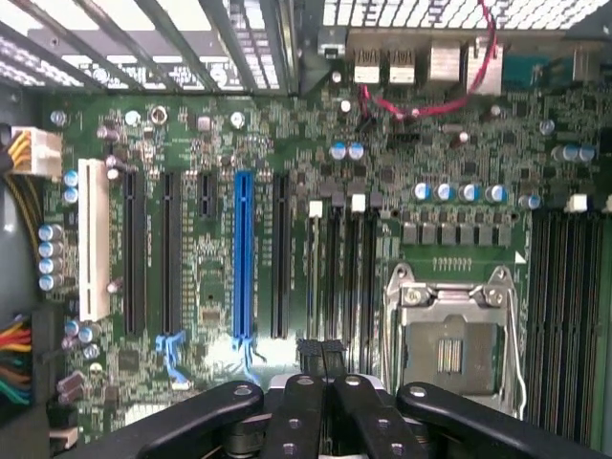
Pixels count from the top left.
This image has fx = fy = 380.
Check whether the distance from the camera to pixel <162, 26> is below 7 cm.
no
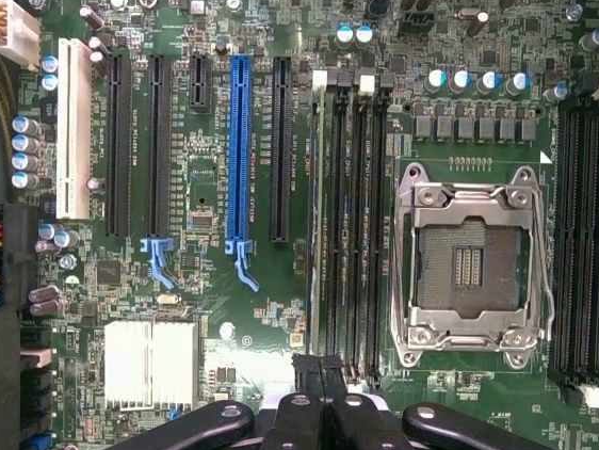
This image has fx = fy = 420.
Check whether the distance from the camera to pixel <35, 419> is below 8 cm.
no
